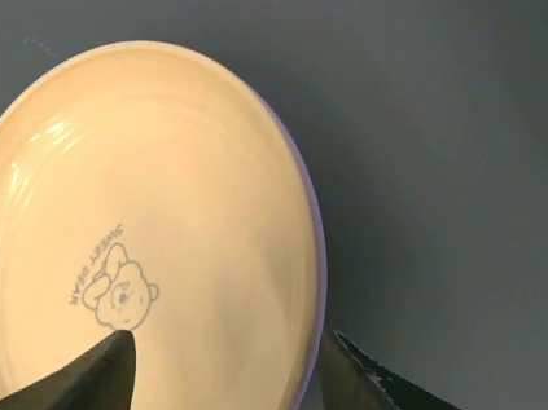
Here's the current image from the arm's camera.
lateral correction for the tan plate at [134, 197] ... left
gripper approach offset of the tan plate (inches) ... 3.5
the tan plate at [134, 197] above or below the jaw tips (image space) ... above
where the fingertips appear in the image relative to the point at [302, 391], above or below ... above
